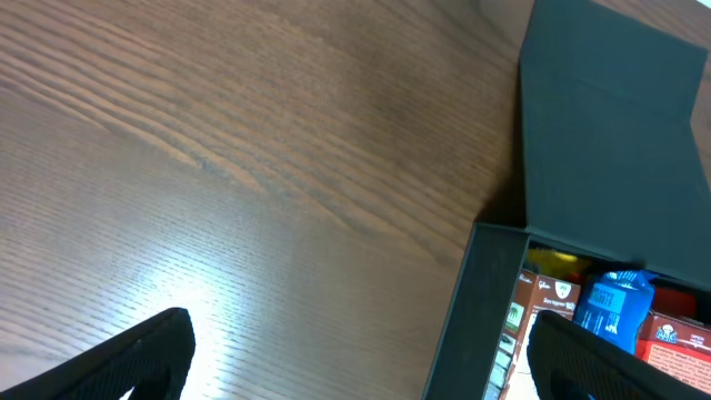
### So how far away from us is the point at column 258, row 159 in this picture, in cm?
Roughly 30.8 cm from the viewpoint.

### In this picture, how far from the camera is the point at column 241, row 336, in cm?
Somewhere near 31.0 cm.

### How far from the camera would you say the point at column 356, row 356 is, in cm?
Around 32.6 cm.

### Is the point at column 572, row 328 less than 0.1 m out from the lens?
Yes.

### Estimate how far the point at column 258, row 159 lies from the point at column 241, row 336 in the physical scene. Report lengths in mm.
Roughly 153 mm.

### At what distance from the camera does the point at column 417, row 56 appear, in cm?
It's 32.6 cm away.

